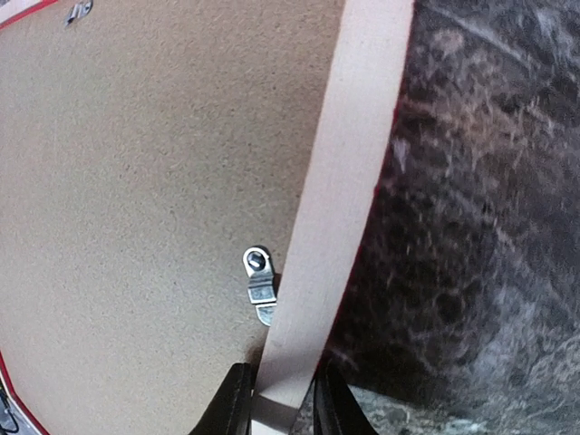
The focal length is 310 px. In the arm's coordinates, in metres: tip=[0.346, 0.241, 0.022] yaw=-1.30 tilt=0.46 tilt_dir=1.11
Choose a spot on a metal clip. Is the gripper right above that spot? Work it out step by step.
Metal clip: pixel (258, 266)
Where the gripper would land: (282, 375)
Offset right in the image ≈ -0.009 m
Offset up in the image ≈ 0.037 m
Image right, in the arm's axes = (cos(yaw), sin(yaw)) = (cos(-1.30), sin(-1.30)) = (0.267, -0.964)
Image up, in the arm's axes = (-sin(yaw), cos(yaw)) = (0.964, 0.267)
Move = offset right × image right + offset up × image up = -0.009 × (0.267, -0.964) + 0.037 × (0.964, 0.267) = (0.033, 0.019) m
New position = tip + move = (0.346, 0.241) + (0.033, 0.019) = (0.379, 0.260) m
Length of the move = √(0.033² + 0.019²) = 0.038 m
Lined up (within 0.02 m)? 0.038 ≥ 0.02, so no
